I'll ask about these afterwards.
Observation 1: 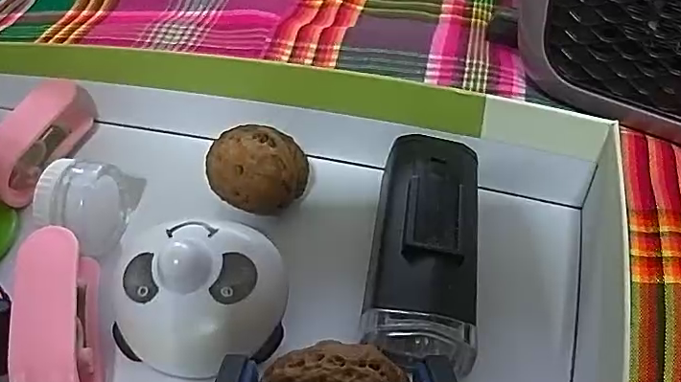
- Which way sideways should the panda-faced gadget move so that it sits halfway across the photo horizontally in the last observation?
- right
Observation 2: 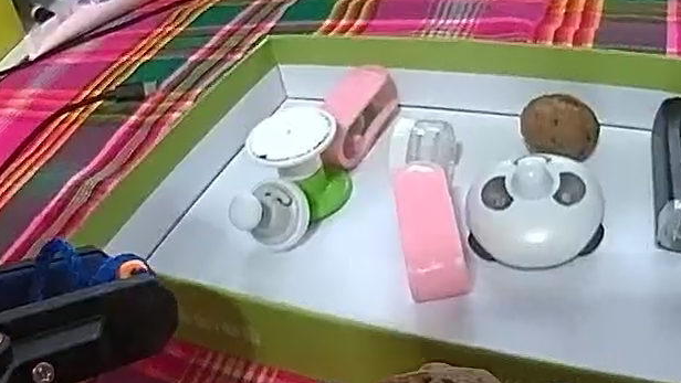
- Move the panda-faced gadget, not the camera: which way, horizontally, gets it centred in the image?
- left
